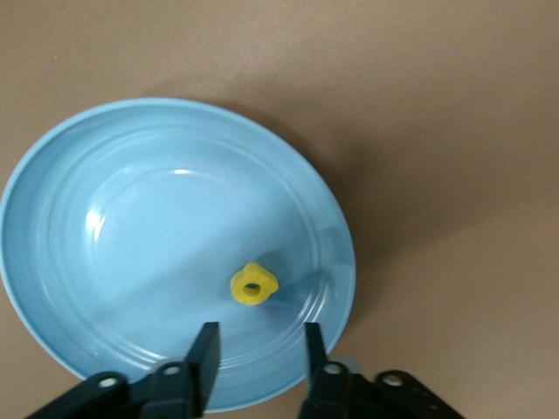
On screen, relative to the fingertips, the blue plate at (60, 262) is higher.
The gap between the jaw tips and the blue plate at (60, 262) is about 0.130 metres.
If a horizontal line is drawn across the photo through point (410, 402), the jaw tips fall above it.
